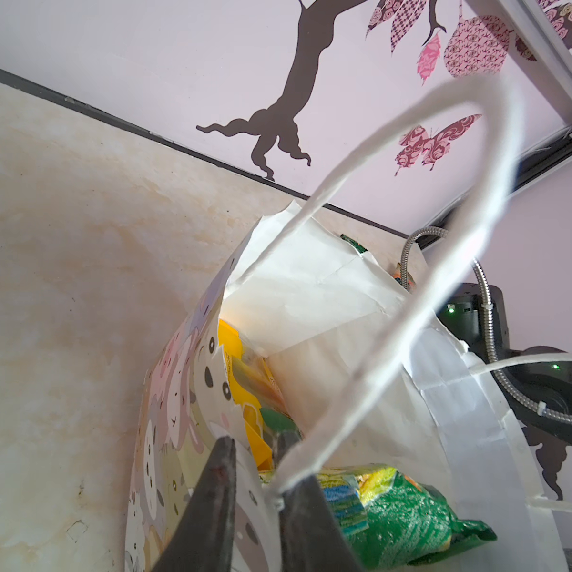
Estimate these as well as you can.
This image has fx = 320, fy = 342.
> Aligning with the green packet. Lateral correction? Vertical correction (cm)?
Before approaching the green packet, the arm must first move 7.4cm to the right and 9.1cm down.
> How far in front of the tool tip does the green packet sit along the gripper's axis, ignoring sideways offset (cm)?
To be level with the green packet, the gripper must still advance 2.8cm.
